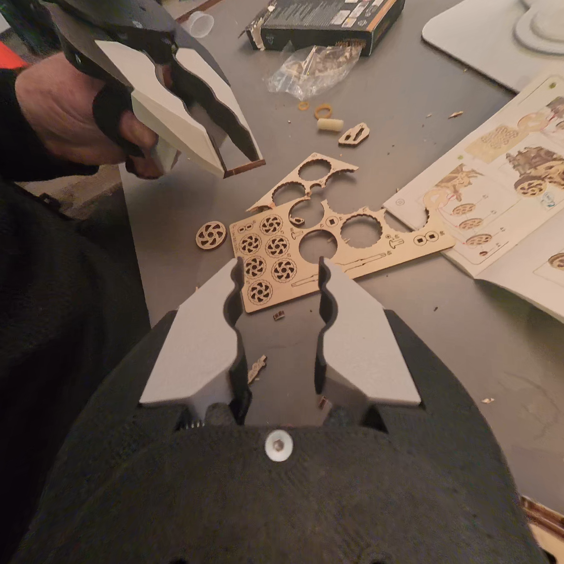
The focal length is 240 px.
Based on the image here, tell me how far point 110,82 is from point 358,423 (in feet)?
0.69

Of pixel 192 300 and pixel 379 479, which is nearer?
pixel 379 479

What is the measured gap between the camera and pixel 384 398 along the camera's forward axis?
6.2 cm

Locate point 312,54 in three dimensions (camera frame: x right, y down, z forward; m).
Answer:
(0.038, -0.278, 0.289)

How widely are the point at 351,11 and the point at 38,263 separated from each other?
1.341 feet

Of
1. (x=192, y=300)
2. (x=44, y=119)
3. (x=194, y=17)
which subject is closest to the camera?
(x=192, y=300)

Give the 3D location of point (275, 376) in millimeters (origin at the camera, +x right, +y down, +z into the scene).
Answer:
(-5, 69, 173)

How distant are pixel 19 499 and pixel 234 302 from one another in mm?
148

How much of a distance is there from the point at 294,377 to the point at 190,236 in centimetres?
17.1

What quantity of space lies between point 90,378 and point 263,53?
0.44 metres

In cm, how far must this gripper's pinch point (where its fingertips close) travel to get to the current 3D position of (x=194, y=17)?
49.6

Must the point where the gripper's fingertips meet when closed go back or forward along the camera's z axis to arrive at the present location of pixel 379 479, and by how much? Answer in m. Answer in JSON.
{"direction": "back", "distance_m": 0.108}

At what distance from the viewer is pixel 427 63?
0.26 metres

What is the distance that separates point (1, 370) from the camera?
0.385 feet

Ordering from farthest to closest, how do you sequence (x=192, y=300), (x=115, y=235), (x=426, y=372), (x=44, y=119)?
(x=115, y=235), (x=44, y=119), (x=192, y=300), (x=426, y=372)

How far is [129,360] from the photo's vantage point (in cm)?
7.1

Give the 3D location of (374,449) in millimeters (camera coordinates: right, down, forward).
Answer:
(19, 35, 49)

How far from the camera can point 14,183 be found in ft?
0.71

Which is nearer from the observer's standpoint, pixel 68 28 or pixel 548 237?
pixel 68 28

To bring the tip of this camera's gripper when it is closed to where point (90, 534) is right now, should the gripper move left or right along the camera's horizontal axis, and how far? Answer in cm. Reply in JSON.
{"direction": "left", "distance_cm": 3.2}

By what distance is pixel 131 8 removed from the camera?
0.530 feet

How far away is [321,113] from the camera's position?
0.869ft

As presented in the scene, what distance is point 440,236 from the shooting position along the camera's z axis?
17.6 centimetres

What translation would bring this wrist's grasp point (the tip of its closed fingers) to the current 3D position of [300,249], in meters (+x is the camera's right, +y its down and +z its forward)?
(0.016, -0.014, 0.056)

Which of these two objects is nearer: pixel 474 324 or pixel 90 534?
pixel 90 534

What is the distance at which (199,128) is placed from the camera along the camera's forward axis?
0.14 m

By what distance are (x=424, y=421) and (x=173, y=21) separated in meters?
0.28
